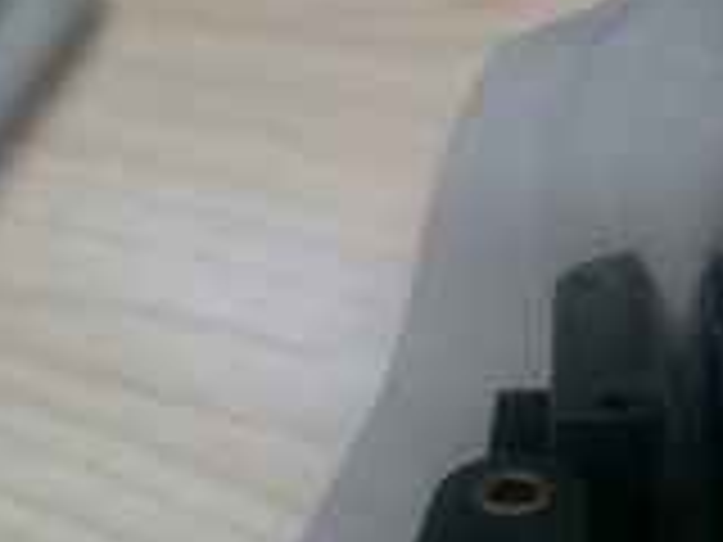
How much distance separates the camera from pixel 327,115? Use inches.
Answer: Roughly 8.4in
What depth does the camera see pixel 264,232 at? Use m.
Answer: Roughly 0.200m
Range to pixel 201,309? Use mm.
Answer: Roughly 194mm
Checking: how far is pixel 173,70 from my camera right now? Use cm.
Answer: Roughly 23.3cm
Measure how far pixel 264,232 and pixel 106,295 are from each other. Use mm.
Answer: Roughly 32mm
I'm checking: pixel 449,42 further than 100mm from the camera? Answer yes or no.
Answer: Yes
